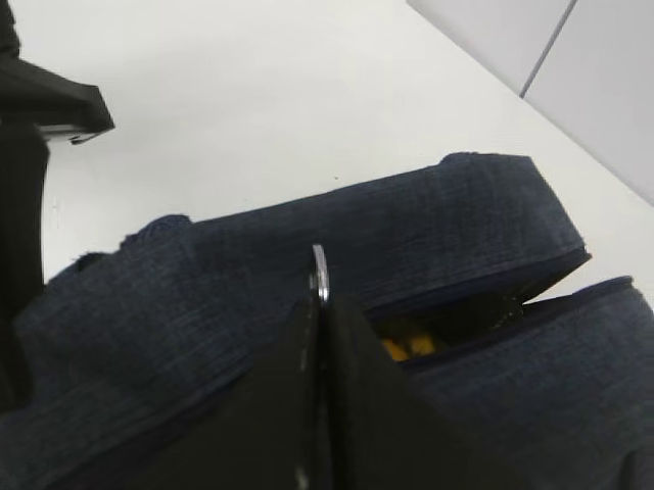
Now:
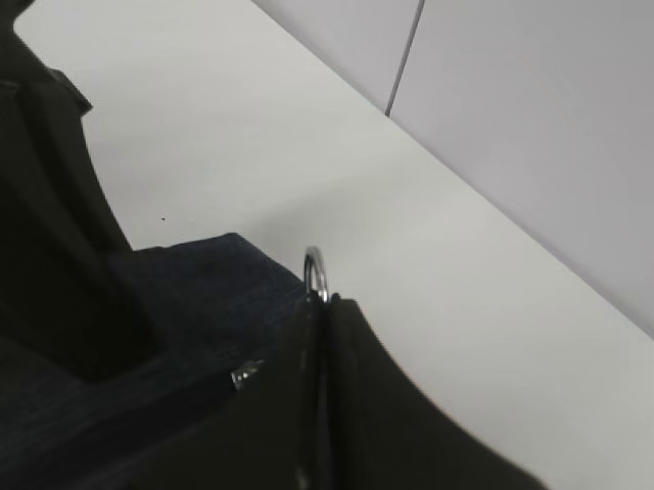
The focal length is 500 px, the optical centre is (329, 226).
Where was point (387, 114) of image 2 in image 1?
[522, 96]
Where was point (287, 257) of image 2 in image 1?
hidden
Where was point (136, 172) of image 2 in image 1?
[305, 136]
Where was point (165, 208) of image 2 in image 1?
[333, 169]
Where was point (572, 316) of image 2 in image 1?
out of view
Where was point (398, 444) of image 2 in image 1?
on the gripper
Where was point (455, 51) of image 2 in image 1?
[608, 39]
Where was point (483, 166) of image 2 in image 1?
[624, 149]
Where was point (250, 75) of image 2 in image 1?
[392, 55]
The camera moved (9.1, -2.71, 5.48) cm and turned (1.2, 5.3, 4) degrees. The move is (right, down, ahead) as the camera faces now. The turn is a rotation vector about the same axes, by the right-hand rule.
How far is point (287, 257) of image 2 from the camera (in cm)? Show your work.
Same point in image 1: hidden, so can't triangulate
Estimated depth ≈ 38.8 cm
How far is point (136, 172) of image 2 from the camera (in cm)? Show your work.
Same point in image 1: (305, 136)
Lens distortion: small
Without the rotation = (305, 136) rotated by (-1.2, -5.3, -4) degrees = (253, 150)
Parallax in x = 253 − 136 = 117 px
Pixels from centre = 253 − 329 = -76 px
Depth = (focal length × move right − pixels from centre × move ahead) ÷ parallax = (500 × 9.1 − (-76) × 5.48) ÷ 117 = (4550 − (-416.48)) ÷ 117 = 4966.48 ÷ 117 = 42.4 cm
